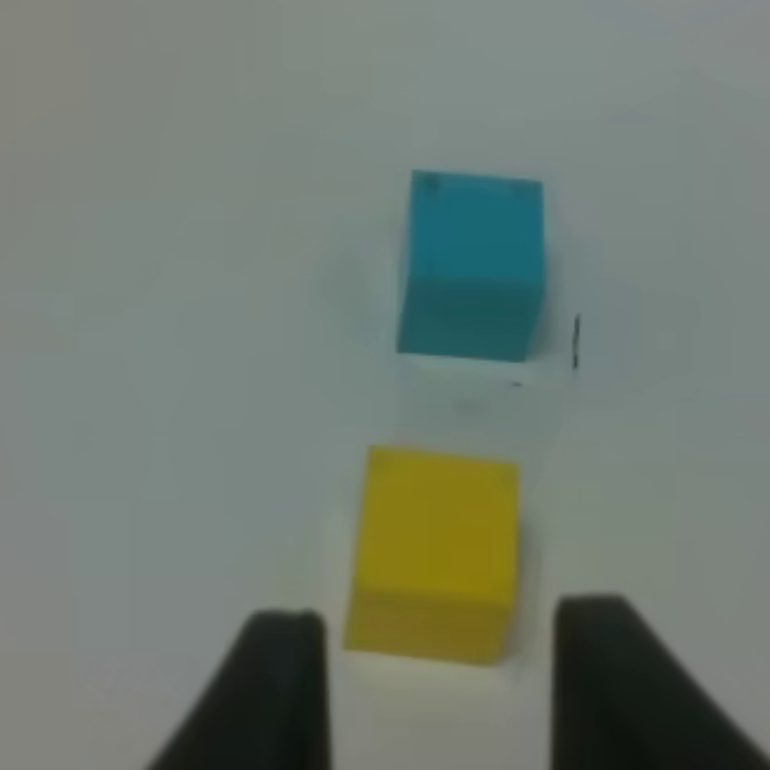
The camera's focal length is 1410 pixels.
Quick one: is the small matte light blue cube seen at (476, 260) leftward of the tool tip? Nope
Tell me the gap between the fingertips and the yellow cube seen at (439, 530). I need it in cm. 24.0 cm
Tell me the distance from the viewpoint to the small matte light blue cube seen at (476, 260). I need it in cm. 41.0 cm
